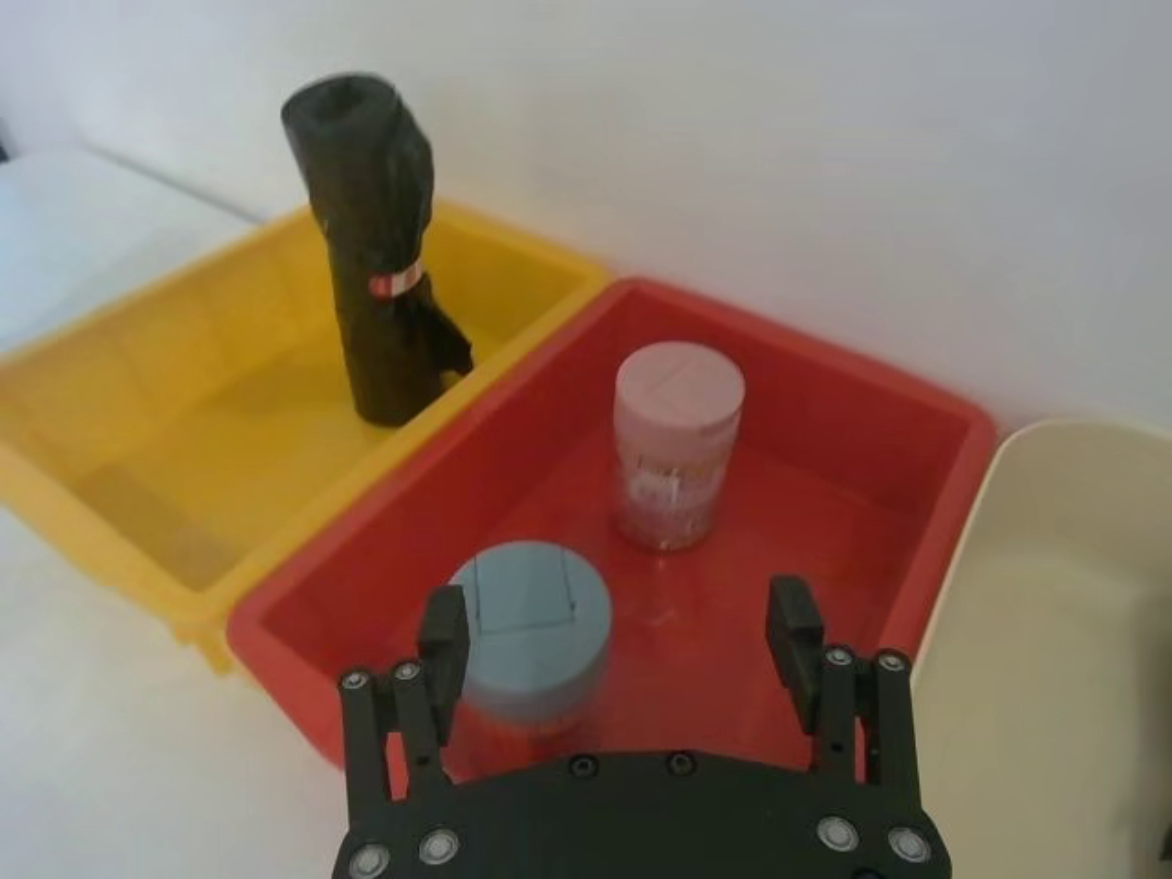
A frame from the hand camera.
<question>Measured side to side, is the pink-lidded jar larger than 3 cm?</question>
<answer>Yes</answer>
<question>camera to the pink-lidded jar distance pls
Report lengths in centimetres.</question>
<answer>27.6</answer>
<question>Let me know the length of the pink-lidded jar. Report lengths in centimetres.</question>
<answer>8.9</answer>
